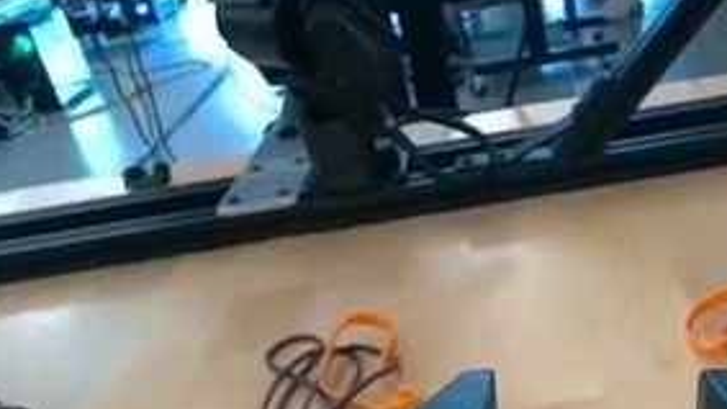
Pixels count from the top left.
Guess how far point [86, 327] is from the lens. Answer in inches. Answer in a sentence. The distance between the lens and point [86, 327] is 19.0 inches.
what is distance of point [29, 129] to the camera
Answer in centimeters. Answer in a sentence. From the viewpoint of this photo, point [29, 129] is 420.2 centimeters away.
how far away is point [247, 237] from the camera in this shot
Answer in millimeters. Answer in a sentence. The camera is separated from point [247, 237] by 532 millimeters.
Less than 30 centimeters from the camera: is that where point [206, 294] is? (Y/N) N
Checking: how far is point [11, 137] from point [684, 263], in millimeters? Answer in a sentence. Measured point to point, point [11, 137] and point [684, 263] are 4112 millimeters apart.
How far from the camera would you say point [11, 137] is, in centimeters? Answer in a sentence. Measured from the camera, point [11, 137] is 412.2 centimeters away.
